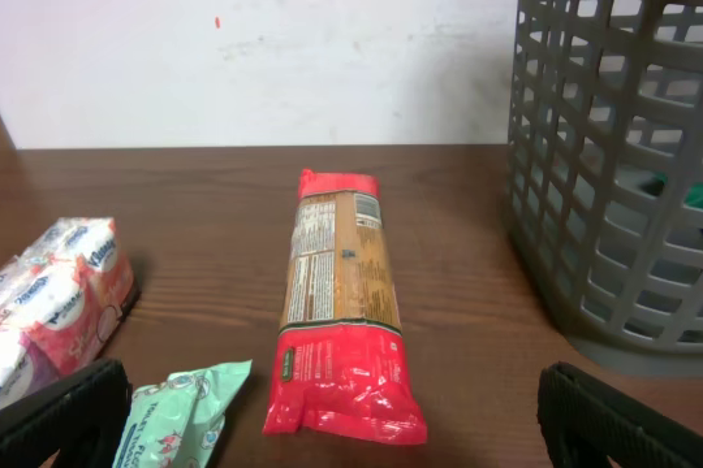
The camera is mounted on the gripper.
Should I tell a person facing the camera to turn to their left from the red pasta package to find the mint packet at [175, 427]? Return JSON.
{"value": "no"}
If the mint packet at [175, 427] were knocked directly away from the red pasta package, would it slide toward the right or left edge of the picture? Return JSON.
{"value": "left"}
